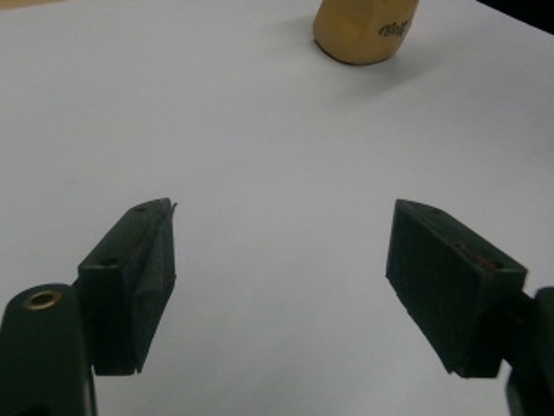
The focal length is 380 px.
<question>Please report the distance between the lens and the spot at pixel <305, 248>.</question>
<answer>0.203 m</answer>
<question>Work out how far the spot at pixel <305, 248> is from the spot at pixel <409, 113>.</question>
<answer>0.171 m</answer>
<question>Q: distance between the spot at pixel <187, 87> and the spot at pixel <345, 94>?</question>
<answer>0.126 m</answer>
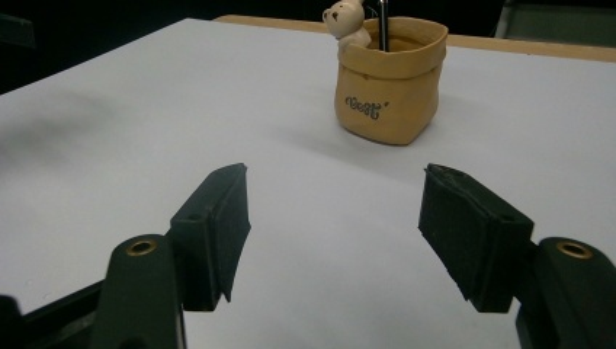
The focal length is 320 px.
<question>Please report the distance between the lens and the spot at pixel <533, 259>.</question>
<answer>0.066 m</answer>
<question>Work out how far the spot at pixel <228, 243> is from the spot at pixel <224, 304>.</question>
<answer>0.111 m</answer>
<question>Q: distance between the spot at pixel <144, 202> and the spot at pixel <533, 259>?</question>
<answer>0.247 m</answer>
